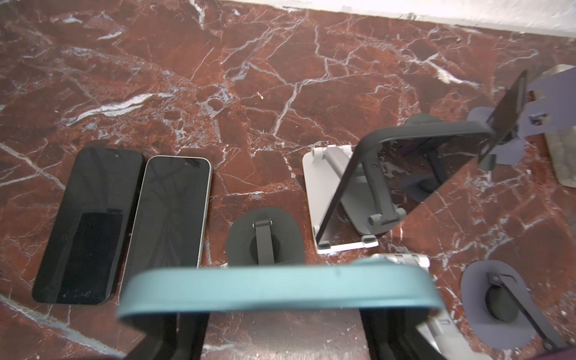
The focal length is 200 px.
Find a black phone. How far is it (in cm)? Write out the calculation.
Pixel: (76, 275)
Edge pixels: (56, 216), (124, 239)
Apparent span = √((124 - 56)² + (239 - 216)²) = 72 px
Actual span ≈ 7.3 cm
Distance from the camera = focal length × actual span / apparent span = 200 × 7.3 / 72 = 20.3 cm
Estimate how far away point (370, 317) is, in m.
0.064
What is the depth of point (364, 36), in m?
0.312
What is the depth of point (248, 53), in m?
0.286
